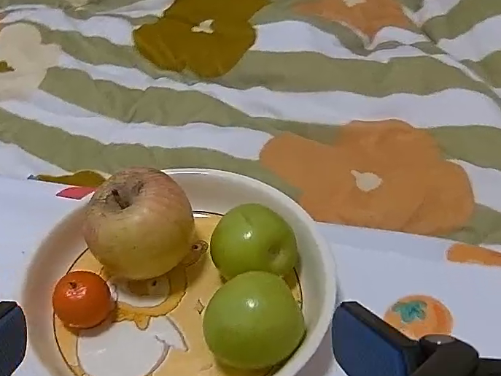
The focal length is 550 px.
Tell me which is smaller in real life, the large reddish-yellow apple at pixel 138,223 or the small tangerine at pixel 82,299.
(1) the large reddish-yellow apple (2) the small tangerine
Answer: 2
Moving the small tangerine at pixel 82,299 horizontally to reach the plate at pixel 321,243: right or left?
(1) right (2) left
Answer: 1
Where the plate at pixel 321,243 currently is, that's where the large reddish-yellow apple at pixel 138,223 should go; what's the move in the camera's left/right, up/down and forward/back directions?
(1) 114 mm to the right, then 14 mm down, then 6 mm forward (2) 114 mm to the left, then 14 mm down, then 6 mm forward
Answer: 1
Using the large reddish-yellow apple at pixel 138,223 as the anchor, which vertical direction in the image is the small tangerine at pixel 82,299? Choose up or down.
(1) up (2) down
Answer: 2
